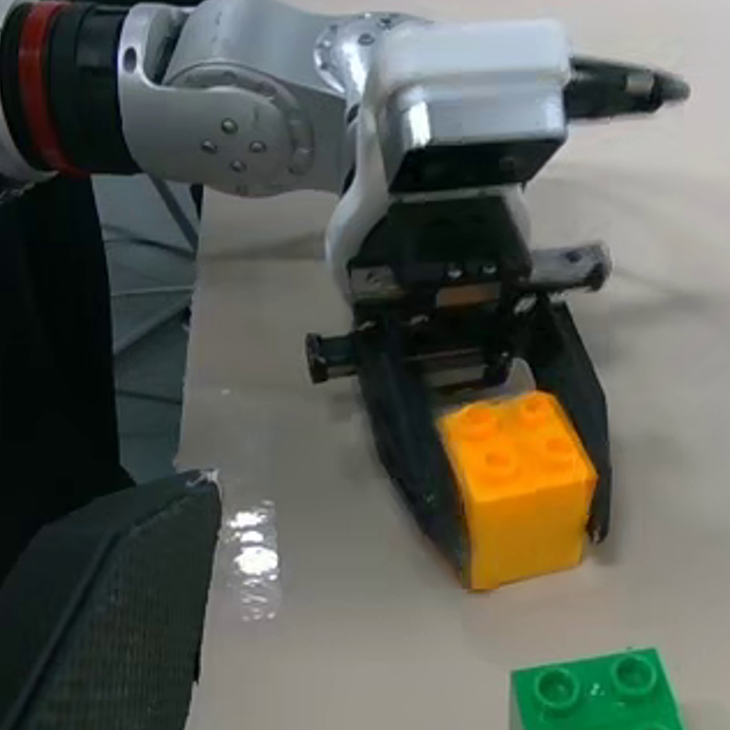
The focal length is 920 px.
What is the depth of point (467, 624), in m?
0.232
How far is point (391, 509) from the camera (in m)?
0.263
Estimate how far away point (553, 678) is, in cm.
17.5
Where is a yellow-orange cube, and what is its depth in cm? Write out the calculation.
Pixel: (520, 463)
Edges: (509, 400), (538, 574)
Apparent size = √((538 − 509)² + (574 − 400)²) = 176 px
True size ≈ 4.6 cm
Depth = focal length × true size ÷ apparent size = 920 × 4.6 ÷ 176 = 24.0 cm
